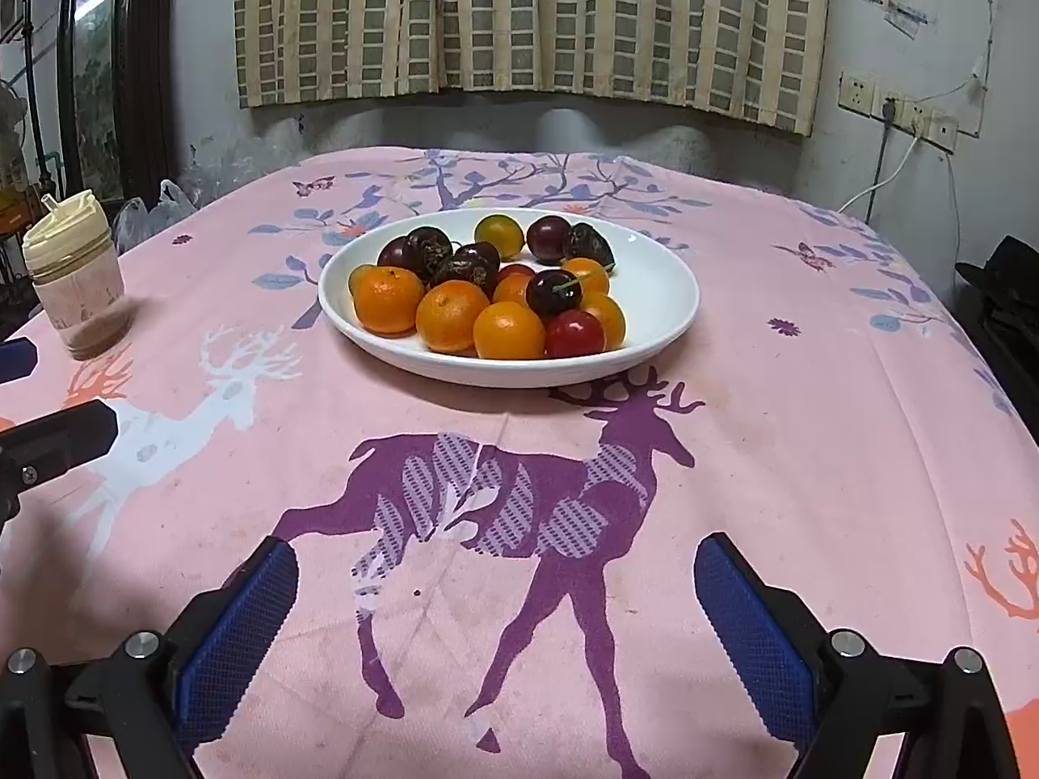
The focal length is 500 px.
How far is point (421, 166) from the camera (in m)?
0.633
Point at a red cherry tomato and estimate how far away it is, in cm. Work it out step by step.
Position in the image: (574, 333)
Edges: (546, 336), (603, 329)
Apparent size = sqrt((603 - 546)**2 + (336 - 329)**2) = 57 px
True size ~ 2.9 cm
Depth = focal length * true size / apparent size = 500 * 2.9 / 57 = 25.4 cm
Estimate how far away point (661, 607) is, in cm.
17.0
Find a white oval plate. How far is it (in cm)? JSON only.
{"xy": [664, 278], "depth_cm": 34.4}
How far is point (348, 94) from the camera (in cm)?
93.8
